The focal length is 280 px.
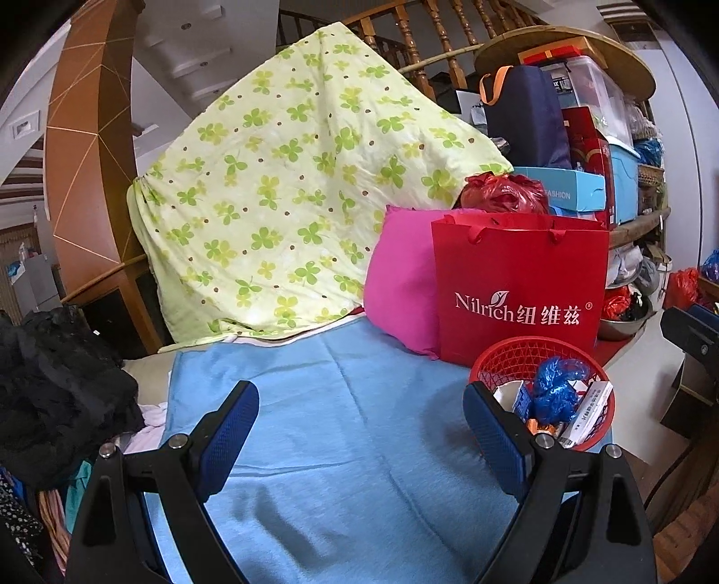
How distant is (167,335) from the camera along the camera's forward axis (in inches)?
40.76

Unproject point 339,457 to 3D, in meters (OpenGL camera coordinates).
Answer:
(-0.033, -0.266, -0.439)

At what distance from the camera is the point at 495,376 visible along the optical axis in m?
0.424

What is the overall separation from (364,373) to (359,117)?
2.821ft

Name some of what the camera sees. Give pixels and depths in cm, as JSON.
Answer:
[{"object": "crumpled blue bag", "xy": [555, 393], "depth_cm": 29.7}, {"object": "red basket", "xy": [499, 360], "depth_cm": 41.8}, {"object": "blue cloth", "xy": [342, 431], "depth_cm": 49.5}]

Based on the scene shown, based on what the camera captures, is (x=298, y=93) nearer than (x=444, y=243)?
No

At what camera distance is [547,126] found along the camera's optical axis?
1.731 feet

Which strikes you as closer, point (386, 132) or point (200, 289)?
point (386, 132)

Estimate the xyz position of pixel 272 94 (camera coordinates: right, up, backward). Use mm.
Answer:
(-377, 940, -895)

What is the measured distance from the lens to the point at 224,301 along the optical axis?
951 millimetres

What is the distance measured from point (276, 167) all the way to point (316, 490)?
111.3 cm

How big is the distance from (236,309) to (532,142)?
1.147 meters

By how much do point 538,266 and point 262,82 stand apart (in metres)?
1.282

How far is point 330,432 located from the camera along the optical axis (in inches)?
19.66

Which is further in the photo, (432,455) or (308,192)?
(308,192)

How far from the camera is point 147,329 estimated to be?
0.872m

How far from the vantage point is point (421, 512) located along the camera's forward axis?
0.310 m

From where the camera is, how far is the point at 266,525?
32.1 centimetres
